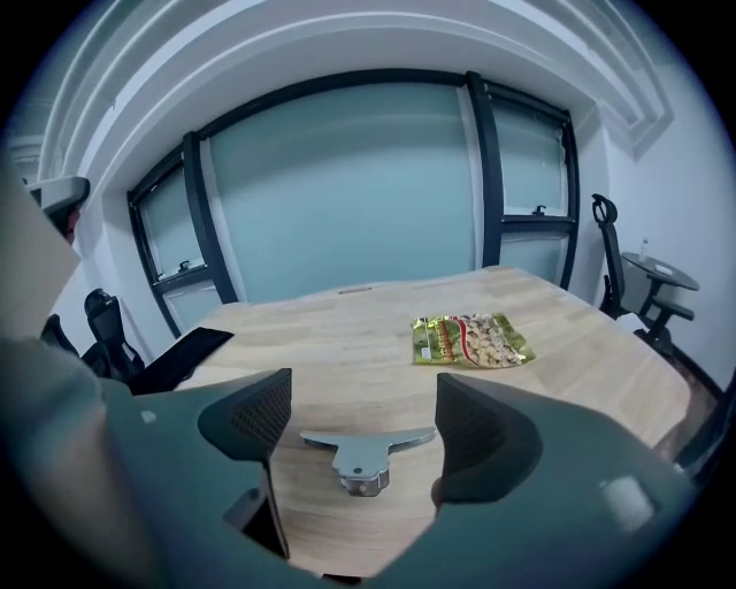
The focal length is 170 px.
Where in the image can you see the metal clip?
(363, 452)

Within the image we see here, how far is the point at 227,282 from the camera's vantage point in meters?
0.94

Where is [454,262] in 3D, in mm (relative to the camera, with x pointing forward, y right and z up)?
(968, 530, 163)

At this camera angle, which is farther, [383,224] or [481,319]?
[383,224]

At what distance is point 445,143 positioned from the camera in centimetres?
70.8

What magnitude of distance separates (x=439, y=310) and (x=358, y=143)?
87.1 centimetres

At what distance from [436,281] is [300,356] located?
1.655 feet

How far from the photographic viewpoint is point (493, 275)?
56.9 cm

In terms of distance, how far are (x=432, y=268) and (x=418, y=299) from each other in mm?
558

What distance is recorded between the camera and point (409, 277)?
39.53 inches

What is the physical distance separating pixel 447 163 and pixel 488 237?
460 millimetres

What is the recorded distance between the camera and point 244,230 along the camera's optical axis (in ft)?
2.87

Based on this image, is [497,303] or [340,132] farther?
[340,132]

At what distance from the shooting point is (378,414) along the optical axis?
0.21 metres

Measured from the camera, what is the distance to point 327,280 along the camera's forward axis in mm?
1003

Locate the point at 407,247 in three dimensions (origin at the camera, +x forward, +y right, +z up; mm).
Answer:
(935, 229, 234)

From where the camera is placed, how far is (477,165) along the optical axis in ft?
2.38

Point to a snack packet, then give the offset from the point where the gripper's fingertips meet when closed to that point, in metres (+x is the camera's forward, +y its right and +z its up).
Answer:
(469,339), offset (0.185, 0.201, -0.041)

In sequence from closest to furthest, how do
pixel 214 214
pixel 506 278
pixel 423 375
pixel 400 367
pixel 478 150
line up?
pixel 423 375 < pixel 400 367 < pixel 506 278 < pixel 478 150 < pixel 214 214
